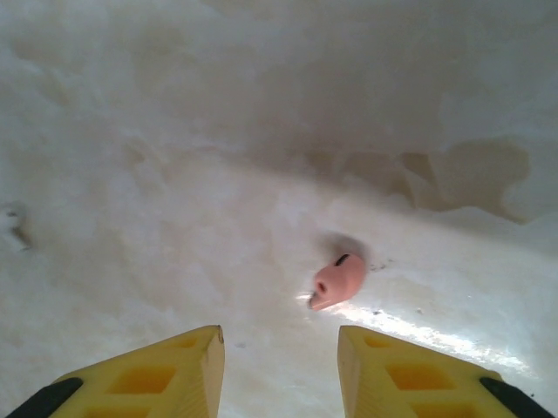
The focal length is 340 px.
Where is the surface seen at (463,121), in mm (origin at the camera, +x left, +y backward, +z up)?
(-63, -116, 31)

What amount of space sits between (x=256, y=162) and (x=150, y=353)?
0.306 feet

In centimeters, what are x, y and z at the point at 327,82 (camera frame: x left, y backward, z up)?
(-1.8, -13.0, 5.0)

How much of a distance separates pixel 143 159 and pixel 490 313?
0.545 ft

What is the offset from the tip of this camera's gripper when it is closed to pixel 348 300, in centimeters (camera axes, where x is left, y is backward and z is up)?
(-2.9, -5.3, -0.2)

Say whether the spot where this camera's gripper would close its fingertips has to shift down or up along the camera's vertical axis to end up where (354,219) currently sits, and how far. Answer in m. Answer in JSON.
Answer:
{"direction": "up", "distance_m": 0.032}

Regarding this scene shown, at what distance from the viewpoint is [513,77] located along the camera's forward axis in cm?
10.8

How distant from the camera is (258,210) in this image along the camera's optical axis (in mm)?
153

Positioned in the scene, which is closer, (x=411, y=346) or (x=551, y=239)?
(x=411, y=346)

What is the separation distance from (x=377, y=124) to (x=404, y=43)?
0.091ft

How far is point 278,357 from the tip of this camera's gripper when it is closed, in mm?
81

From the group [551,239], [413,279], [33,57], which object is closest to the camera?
[551,239]

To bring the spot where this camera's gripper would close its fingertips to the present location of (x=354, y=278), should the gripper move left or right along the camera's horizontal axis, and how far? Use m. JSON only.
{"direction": "right", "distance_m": 0.029}

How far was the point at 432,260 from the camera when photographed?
0.425 feet

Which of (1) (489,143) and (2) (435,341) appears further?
(2) (435,341)

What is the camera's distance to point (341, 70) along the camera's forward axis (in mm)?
127

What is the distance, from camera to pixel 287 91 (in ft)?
0.448

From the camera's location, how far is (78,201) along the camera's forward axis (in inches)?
7.73

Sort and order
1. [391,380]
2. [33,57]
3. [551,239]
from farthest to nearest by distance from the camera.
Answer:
[33,57] → [551,239] → [391,380]

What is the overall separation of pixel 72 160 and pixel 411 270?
184 millimetres

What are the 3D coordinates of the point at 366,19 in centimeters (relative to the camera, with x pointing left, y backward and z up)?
(-3.1, -12.0, 6.8)

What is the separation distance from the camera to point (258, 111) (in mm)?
143

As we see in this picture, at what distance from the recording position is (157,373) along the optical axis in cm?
7.1

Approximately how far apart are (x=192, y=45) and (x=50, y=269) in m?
0.172

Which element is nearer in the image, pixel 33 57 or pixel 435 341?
pixel 435 341

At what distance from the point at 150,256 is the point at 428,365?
15.2 centimetres

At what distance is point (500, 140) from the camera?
4.44 inches
